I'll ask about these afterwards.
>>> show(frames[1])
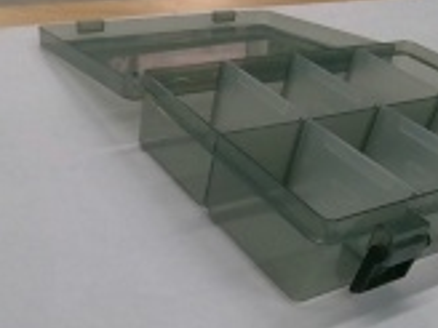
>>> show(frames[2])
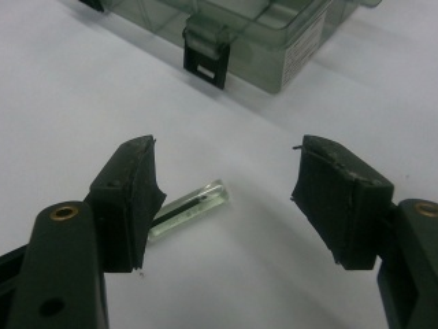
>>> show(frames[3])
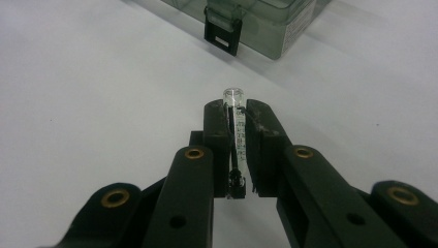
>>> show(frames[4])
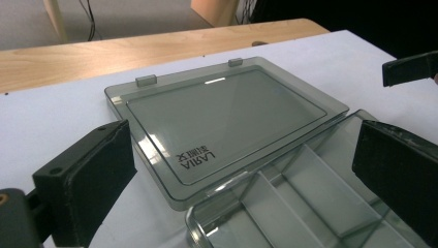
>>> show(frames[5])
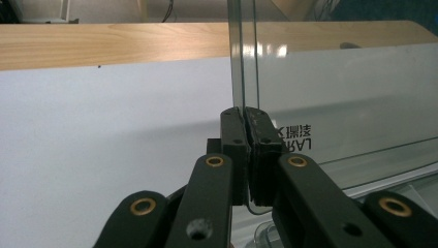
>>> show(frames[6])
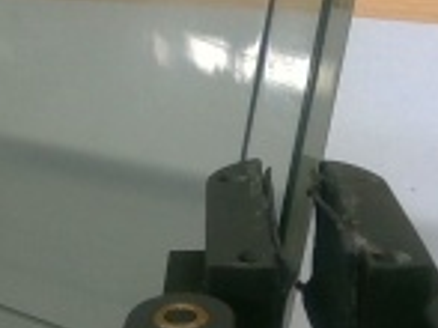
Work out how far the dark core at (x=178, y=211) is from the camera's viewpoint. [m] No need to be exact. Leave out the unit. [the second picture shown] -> 0.13
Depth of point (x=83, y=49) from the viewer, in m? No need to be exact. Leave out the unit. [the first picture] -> 0.39
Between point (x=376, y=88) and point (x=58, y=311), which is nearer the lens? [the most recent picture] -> point (x=58, y=311)
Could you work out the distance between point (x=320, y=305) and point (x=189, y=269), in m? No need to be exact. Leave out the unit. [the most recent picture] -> 0.02
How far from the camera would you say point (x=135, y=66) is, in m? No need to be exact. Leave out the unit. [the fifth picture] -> 0.21
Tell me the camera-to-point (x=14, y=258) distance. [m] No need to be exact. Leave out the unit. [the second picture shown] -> 0.06
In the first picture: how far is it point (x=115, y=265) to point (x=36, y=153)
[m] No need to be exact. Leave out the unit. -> 0.09
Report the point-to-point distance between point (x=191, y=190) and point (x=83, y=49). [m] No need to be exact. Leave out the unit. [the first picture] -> 0.17
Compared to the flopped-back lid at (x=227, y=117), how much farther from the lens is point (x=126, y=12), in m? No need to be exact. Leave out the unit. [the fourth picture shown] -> 1.56
